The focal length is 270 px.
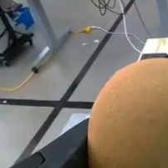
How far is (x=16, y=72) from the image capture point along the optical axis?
2.744 metres

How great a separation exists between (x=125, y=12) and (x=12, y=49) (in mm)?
1279

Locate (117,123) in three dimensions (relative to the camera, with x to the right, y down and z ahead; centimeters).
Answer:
(0.9, 1.0, 7.0)

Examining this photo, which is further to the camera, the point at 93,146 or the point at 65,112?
the point at 65,112

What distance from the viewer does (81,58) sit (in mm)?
2566

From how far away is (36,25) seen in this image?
339.5 cm

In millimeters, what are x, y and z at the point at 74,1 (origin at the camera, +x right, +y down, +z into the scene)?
(-112, -1143, 3830)

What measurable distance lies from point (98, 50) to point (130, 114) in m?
2.532

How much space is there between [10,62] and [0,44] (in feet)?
0.678

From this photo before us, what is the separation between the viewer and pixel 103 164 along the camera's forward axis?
0.234 feet

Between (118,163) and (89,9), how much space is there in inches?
137.22

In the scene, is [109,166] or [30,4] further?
[30,4]

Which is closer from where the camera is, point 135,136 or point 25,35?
point 135,136

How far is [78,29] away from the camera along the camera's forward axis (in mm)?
3065

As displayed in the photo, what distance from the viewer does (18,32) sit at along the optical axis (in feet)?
9.941

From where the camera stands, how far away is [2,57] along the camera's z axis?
282.8 centimetres

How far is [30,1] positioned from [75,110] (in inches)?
47.92

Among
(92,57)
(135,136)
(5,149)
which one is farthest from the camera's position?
(92,57)

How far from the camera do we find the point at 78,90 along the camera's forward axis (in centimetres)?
216.9

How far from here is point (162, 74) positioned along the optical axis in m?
0.070

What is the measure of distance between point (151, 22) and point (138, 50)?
50.0cm

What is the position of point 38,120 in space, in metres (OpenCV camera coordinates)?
(-0.319, 0.265, 2.043)

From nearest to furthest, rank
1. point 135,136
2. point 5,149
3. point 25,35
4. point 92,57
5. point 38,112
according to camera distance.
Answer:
1. point 135,136
2. point 5,149
3. point 38,112
4. point 92,57
5. point 25,35
